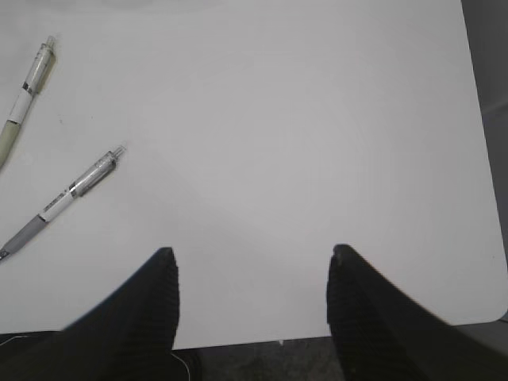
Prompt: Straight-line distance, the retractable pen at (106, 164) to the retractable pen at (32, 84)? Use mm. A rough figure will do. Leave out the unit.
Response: 107

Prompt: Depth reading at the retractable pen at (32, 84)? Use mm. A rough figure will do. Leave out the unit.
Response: 378

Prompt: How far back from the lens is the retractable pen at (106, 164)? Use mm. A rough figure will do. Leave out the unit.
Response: 371

